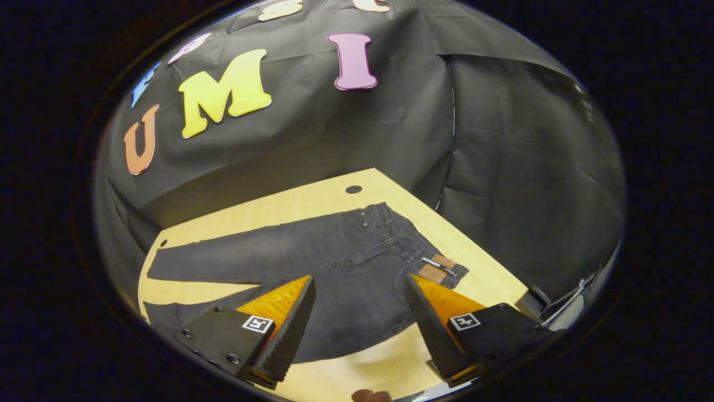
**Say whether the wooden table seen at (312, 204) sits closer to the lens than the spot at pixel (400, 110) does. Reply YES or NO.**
YES

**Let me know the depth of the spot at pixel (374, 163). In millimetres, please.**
746 millimetres or so.

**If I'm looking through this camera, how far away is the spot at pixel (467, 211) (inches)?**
The camera is 32.5 inches from the spot at pixel (467, 211).

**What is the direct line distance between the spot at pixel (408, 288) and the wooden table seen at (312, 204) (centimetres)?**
My estimate is 45.5 centimetres.

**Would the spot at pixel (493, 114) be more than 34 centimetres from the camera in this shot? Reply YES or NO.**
YES

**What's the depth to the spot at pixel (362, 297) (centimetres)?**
Somewhere near 22.7 centimetres.

